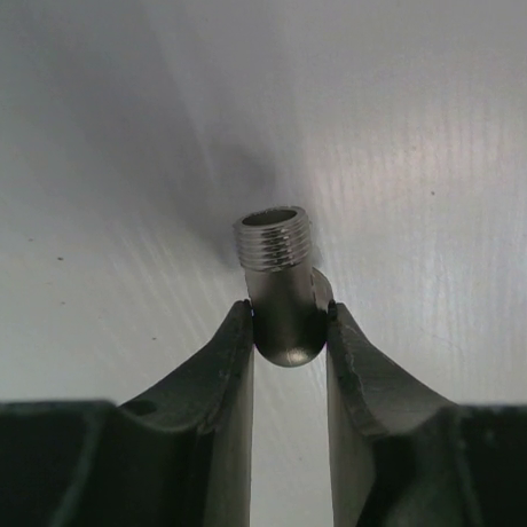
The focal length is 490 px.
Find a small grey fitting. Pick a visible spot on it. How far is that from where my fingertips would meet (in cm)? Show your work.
Where the fingertips would meet: at (293, 312), depth ~ 14.9 cm
Small grey fitting: at (290, 292), depth ~ 13.4 cm
Forward = object depth - fingertip depth = 13.4 - 14.9 = -1.5 cm
Right of the fingertips ~ -0.1 cm
Down from the fingertips ~ -0.7 cm
Straight-line distance = sqrt(forward**2 + right**2 + down**2) = sqrt((-1.5)**2 + (-0.1)**2 + (-0.7)**2) = 1.7 cm
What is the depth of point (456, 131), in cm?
13.6
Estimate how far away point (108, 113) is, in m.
0.115
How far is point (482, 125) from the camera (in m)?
0.136
